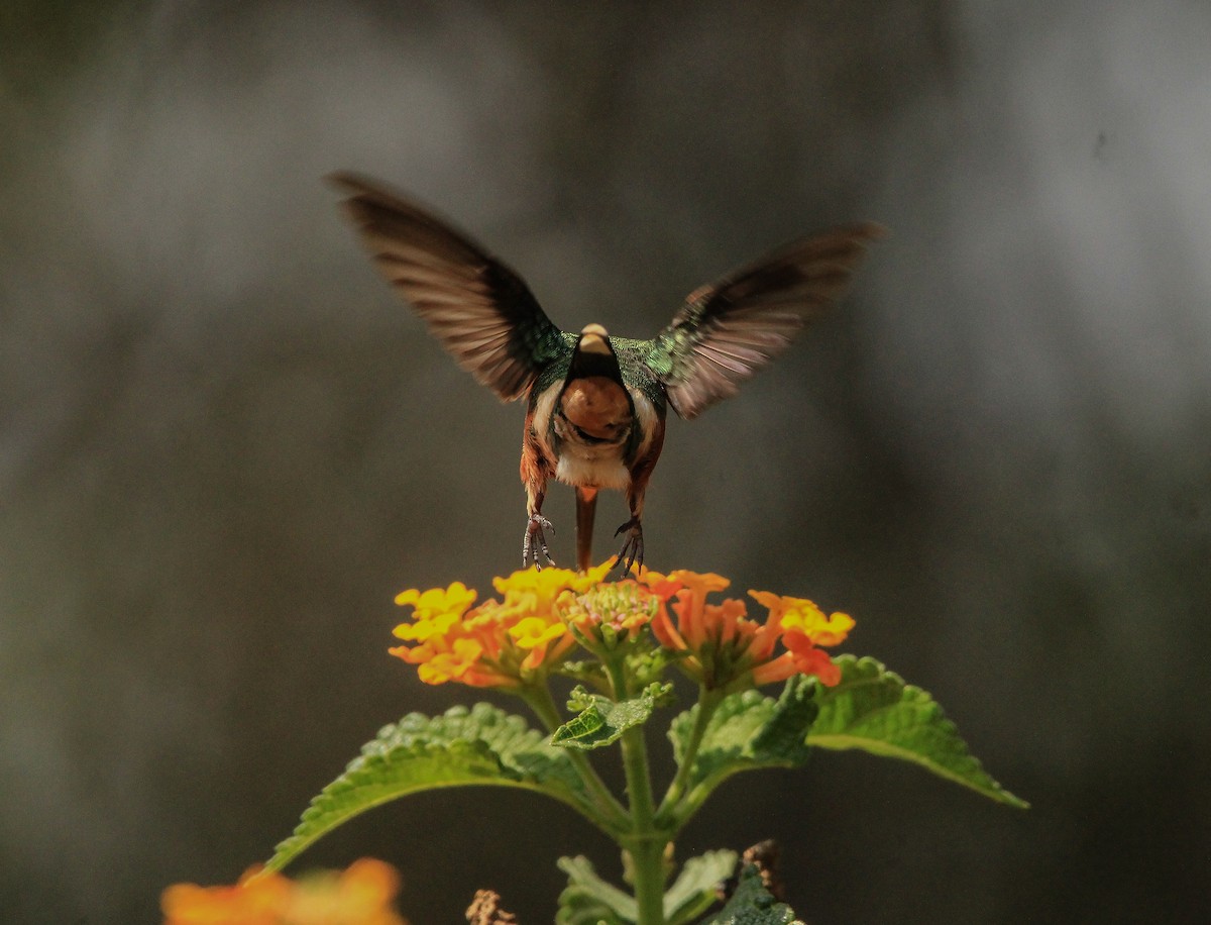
need distance the green leaf at pixel <438, 766> to the hovering hummingbird at pixel <594, 368>
I need it in cm. Just the number.
4.6
how far away is the hovering hummingbird at pixel <594, 368> from the camera in this shot
I need it in cm. Just the number.
17.8
Report the point-to-point distance between the point at <730, 364> and the lantana flower cluster at pixel <608, 624>. I need it in cm. Just the number.
3.6
In this picture, how far from the camera is the green leaf at pixel <438, 766>? I need it in cm. Just the number.
18.3
Q: distance between the point at <896, 730> and the point at <390, 758>? I need it in cm. Just the number.
5.6
Quick one: depth of the point at <390, 758>? I need it in cm. Just the number.
17.9
Let me know the depth of the lantana flower cluster at pixel <608, 624>. I need it in cm. Just the number.
18.2
